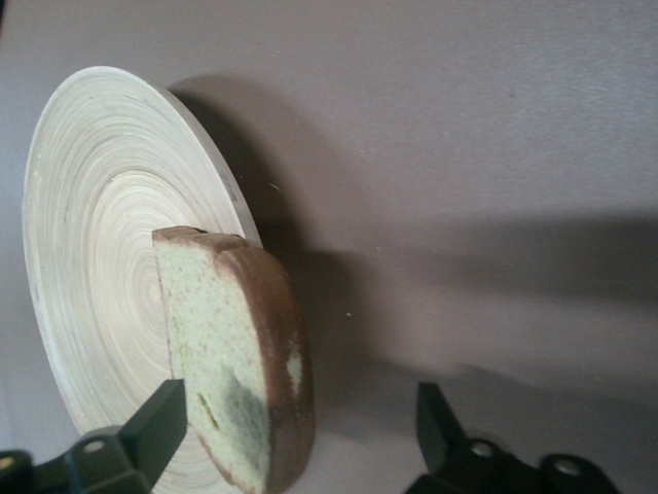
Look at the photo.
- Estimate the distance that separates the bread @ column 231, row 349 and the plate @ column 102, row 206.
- Somewhere around 21.3 centimeters.
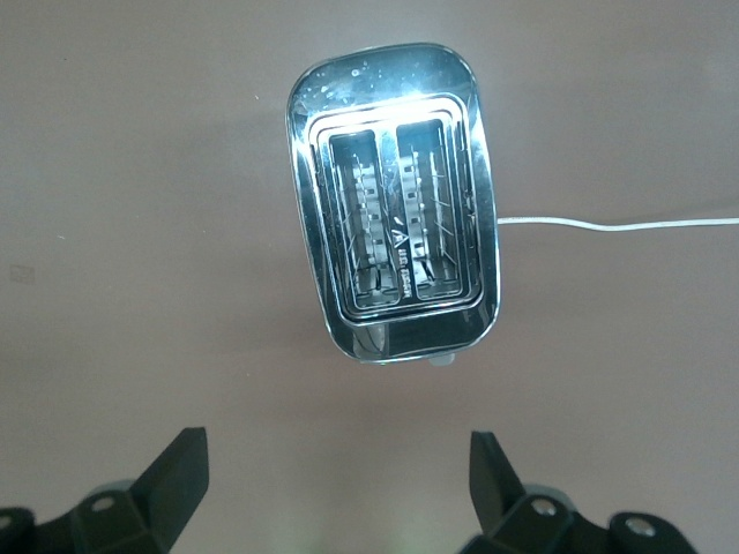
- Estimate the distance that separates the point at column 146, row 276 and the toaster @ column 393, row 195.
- Somewhere around 35.9 centimeters.
